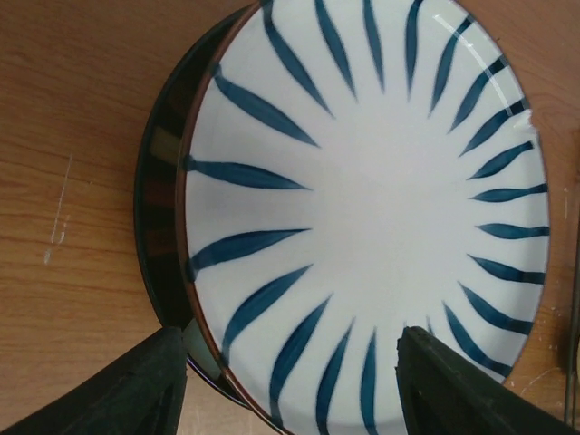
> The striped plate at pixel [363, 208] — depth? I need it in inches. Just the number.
5.9
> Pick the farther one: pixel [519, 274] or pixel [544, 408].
pixel [544, 408]
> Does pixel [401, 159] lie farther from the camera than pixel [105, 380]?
yes
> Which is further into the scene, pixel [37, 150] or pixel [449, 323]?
pixel [449, 323]
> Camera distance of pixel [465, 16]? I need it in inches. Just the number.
6.6
